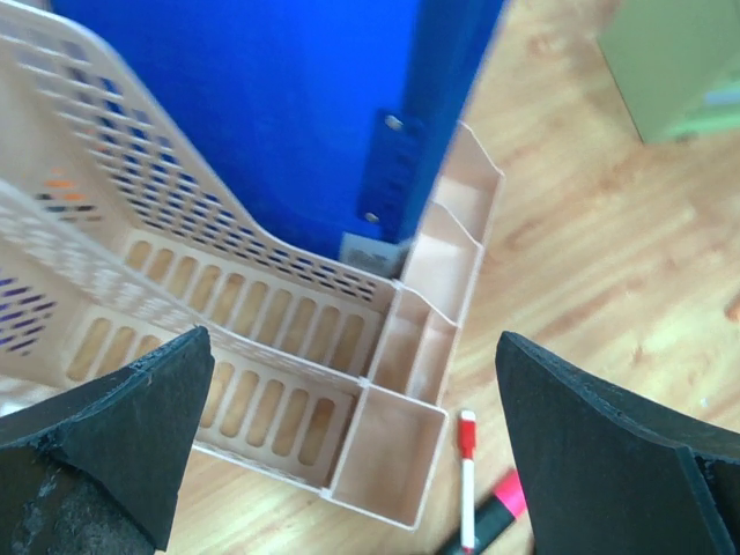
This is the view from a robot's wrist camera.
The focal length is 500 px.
Between the point at x=409, y=452 and the point at x=630, y=96, what's closest to the camera?
A) the point at x=630, y=96
B) the point at x=409, y=452
-> B) the point at x=409, y=452
Between the point at x=293, y=426 and the point at x=448, y=111, what's closest to the camera?
A) the point at x=293, y=426
B) the point at x=448, y=111
-> B) the point at x=448, y=111
Between the point at x=192, y=523 and the point at x=614, y=407, what's closest to the camera?
A) the point at x=614, y=407
B) the point at x=192, y=523
-> A) the point at x=614, y=407
how about the point at x=661, y=497, is it farther than 3 centimeters from the camera
A) No
B) Yes
-> B) Yes
how far away is the point at x=630, y=96 from the point at x=409, y=452
A) 192.1 centimeters
B) 390.8 centimeters
C) 46.4 centimeters
D) 94.4 centimeters
-> C) 46.4 centimeters
what is distance between the point at x=614, y=407 and the point at x=661, y=497
A) 1.1 centimeters
B) 2.2 centimeters
-> B) 2.2 centimeters
